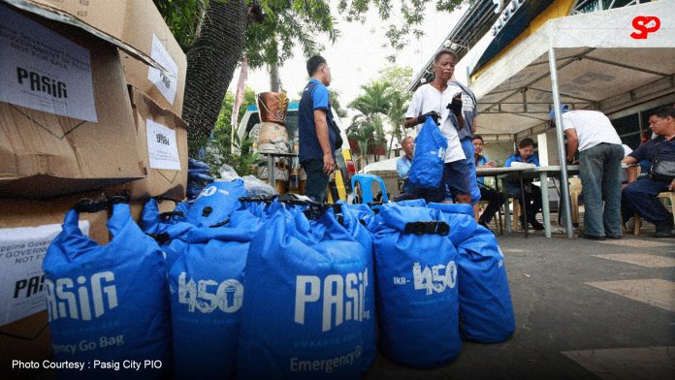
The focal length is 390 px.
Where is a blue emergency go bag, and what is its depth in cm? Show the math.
Position in the image: (109, 299)
Endpoints: (76, 211), (124, 376)
Span in the image = √((124 − 76)² + (376 − 211)²) = 172 px
Physical span ≈ 46.0 cm
Distance = focal length × physical span ÷ span in the image = 390 × 46.0 ÷ 172 = 104.3 cm
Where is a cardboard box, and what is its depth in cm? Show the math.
Position in the image: (158, 150)
Endpoints: (146, 95), (165, 196)
Span in the image = √((165 − 146)² + (196 − 95)²) = 103 px
Physical span ≈ 43.9 cm
Distance = focal length × physical span ÷ span in the image = 390 × 43.9 ÷ 103 = 166.2 cm
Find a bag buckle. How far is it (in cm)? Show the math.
Position in the image: (427, 228)
Endpoints: (404, 228), (449, 229)
Span in the image = √((449 − 404)² + (229 − 228)²) = 45 px
Physical span ≈ 14.0 cm
Distance = focal length × physical span ÷ span in the image = 390 × 14.0 ÷ 45 = 121.3 cm
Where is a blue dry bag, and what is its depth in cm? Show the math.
Position in the image: (367, 241)
Endpoints: (351, 206), (370, 364)
Span in the image = √((370 − 351)² + (364 − 206)²) = 159 px
Physical span ≈ 50.8 cm
Distance = focal length × physical span ÷ span in the image = 390 × 50.8 ÷ 159 = 124.6 cm
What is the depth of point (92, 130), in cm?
127.2
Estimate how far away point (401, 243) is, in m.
1.216
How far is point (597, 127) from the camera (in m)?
3.374
